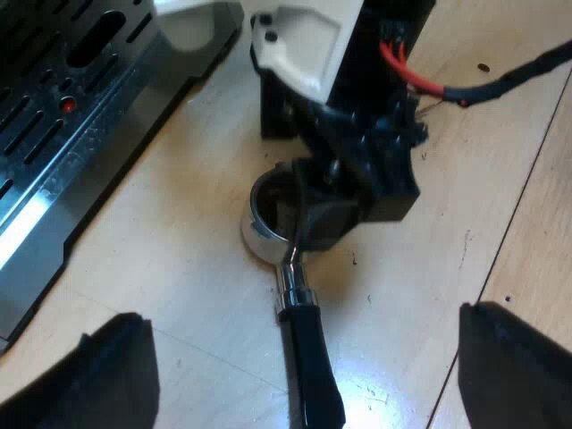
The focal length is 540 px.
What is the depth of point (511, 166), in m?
0.396
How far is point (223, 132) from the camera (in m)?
0.411
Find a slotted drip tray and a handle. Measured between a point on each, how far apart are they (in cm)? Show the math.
Slotted drip tray: at (92, 79), depth ≈ 36.1 cm
Handle: at (302, 334), depth ≈ 31.8 cm
Gap across the image ≈ 21.2 cm
Depth gap = 36.1 - 31.8 = 4.3 cm
Distance = sqrt(gap across the image^2 + depth gap^2) = sqrt(21.2^2 + 4.3^2) = 21.6 cm
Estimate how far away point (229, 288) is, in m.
0.356
